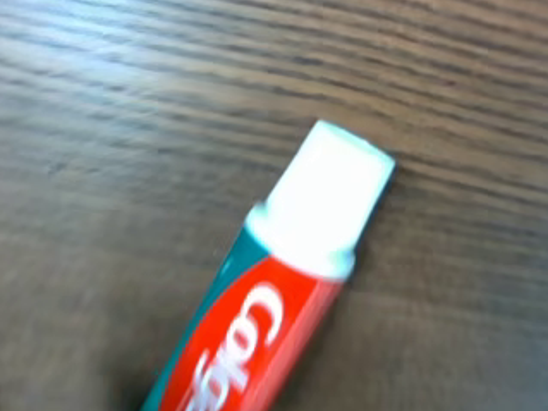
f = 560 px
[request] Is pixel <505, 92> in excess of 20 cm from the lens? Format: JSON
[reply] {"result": false}
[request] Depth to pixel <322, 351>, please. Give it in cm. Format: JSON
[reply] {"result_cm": 12.2}
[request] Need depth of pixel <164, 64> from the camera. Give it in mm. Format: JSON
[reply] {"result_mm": 112}
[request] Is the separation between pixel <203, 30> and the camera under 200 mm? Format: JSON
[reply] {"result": true}
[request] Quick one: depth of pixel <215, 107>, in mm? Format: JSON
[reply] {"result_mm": 113}
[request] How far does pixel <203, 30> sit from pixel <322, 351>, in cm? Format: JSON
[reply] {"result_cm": 7.1}
